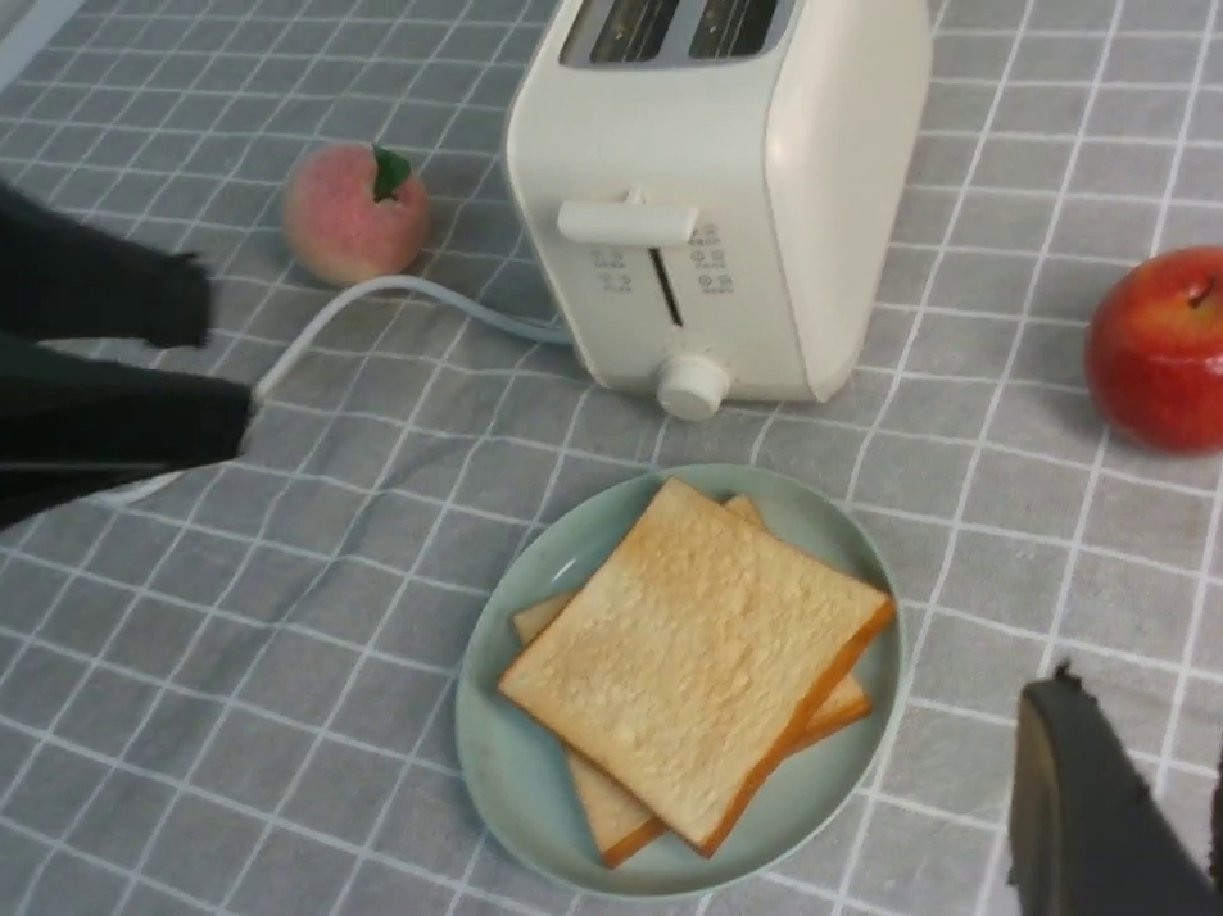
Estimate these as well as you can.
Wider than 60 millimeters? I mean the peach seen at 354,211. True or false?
True
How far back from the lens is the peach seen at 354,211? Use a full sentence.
The estimated depth of the peach seen at 354,211 from the camera is 62.4 centimeters.
